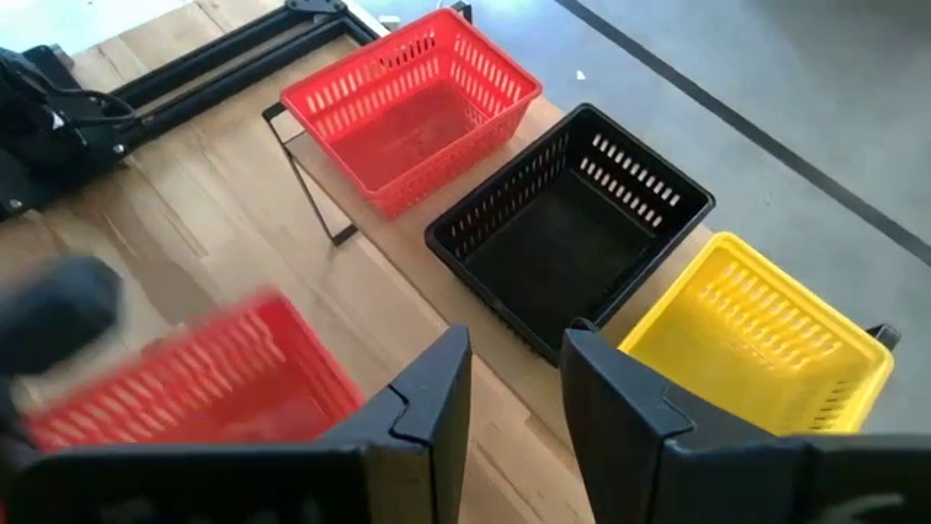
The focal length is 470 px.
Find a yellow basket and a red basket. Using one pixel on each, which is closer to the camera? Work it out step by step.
Yellow basket: at (738, 335), depth ≈ 31.8 cm
Red basket: at (412, 108), depth ≈ 41.1 cm
Comparison: 31.8 < 41.1
Closer to the camera: yellow basket
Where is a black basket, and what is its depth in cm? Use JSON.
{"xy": [554, 239], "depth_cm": 35.2}
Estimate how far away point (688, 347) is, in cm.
31.5
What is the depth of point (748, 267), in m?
0.289
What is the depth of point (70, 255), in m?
0.482
